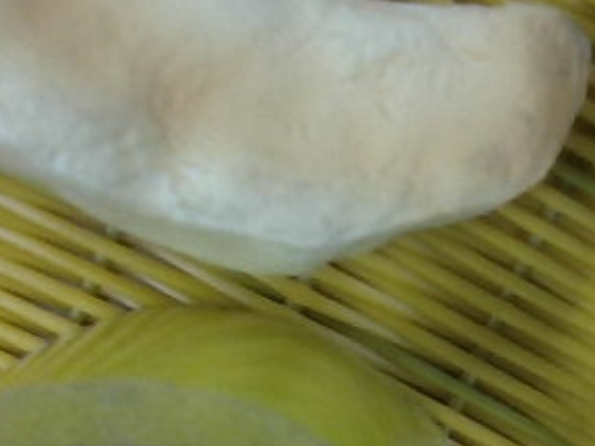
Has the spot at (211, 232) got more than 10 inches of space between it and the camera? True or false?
False

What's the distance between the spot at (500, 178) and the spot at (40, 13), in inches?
Around 2.5 inches

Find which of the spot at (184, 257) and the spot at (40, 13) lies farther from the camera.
The spot at (184, 257)

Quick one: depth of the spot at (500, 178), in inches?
Around 5.4 inches

